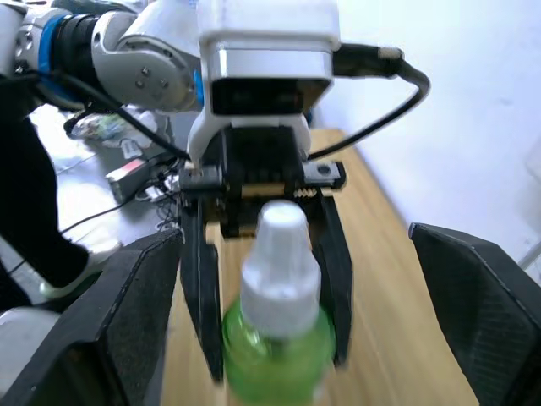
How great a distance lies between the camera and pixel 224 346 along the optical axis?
11.7 centimetres

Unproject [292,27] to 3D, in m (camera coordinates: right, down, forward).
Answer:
(0.006, -0.052, 0.097)

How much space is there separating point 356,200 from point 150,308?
410mm

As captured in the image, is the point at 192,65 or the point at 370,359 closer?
the point at 192,65

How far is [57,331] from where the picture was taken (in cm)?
5.9

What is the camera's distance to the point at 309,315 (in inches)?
4.07

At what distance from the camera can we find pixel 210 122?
0.156m

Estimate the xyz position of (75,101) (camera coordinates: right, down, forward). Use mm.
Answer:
(-145, -75, 243)

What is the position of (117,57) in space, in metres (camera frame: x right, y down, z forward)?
(-0.096, -0.091, 0.205)

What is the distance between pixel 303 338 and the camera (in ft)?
0.350

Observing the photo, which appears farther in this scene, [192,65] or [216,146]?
[192,65]

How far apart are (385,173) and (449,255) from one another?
1.439 feet

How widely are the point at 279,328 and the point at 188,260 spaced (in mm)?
50

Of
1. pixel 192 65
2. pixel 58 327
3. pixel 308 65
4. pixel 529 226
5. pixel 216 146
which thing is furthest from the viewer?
pixel 529 226

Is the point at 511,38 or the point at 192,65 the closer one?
the point at 192,65

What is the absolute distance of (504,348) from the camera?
6.4 cm

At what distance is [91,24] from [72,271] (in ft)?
3.312

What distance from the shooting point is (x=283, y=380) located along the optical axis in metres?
0.108

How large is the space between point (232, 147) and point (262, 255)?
66 millimetres

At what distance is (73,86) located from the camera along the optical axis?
230 millimetres

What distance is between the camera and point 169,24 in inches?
7.83

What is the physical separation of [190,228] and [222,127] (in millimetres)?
50

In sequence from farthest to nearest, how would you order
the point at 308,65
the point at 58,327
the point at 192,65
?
1. the point at 192,65
2. the point at 308,65
3. the point at 58,327
